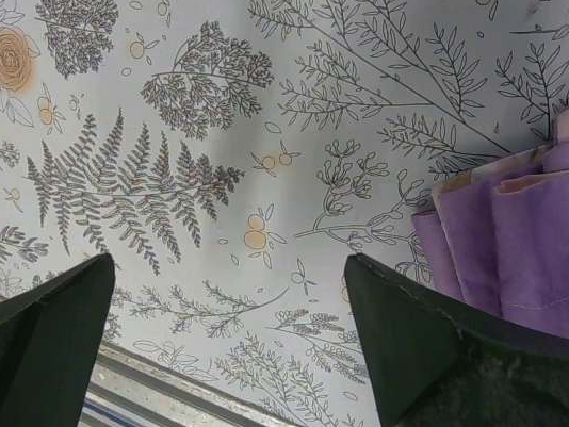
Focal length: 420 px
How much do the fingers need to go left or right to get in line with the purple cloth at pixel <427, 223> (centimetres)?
Something like 8.6 cm to the right.
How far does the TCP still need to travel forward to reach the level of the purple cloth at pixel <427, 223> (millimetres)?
29 mm in the pointing direction.
